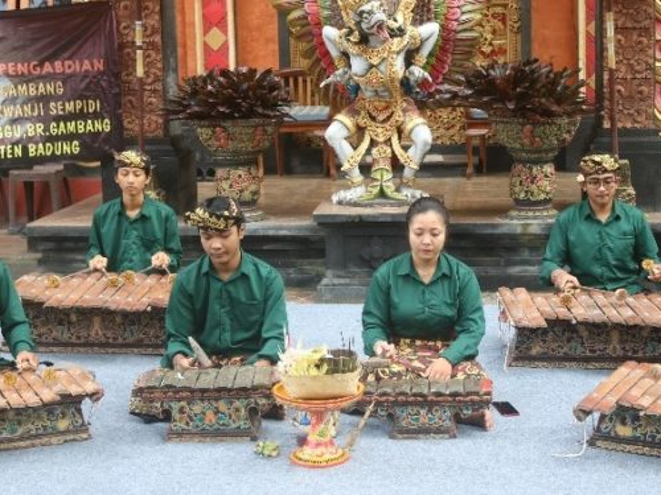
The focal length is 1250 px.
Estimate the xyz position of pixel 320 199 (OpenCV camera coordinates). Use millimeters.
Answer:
(-81, -388, 10205)

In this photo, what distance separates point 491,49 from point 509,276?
3.92 m

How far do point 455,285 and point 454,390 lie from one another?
590mm

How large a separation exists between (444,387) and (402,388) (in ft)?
0.60

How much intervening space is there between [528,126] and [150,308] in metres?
3.05

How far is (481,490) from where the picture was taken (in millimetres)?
4855

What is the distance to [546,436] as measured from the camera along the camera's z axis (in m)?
5.52

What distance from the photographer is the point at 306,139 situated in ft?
39.8

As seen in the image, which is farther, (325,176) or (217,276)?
(325,176)

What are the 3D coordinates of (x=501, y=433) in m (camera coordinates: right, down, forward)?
(0.76, 0.83, 5.57)

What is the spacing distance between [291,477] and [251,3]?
7.75 m

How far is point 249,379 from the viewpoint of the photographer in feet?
17.6

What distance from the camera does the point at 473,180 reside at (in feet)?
36.7

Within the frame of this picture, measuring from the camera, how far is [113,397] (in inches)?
248

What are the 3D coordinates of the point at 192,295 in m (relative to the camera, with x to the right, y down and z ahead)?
(-0.63, 0.22, 5.74)

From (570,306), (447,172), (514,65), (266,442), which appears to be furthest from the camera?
(447,172)

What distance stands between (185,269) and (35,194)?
6.66 meters

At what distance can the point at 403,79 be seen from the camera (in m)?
8.49

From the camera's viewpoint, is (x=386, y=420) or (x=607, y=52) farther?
(x=607, y=52)

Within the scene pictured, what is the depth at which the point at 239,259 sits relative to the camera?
5.74 metres

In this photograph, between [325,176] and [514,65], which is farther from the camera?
[325,176]

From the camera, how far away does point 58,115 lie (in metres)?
9.33

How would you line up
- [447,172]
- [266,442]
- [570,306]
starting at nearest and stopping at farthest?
[266,442], [570,306], [447,172]
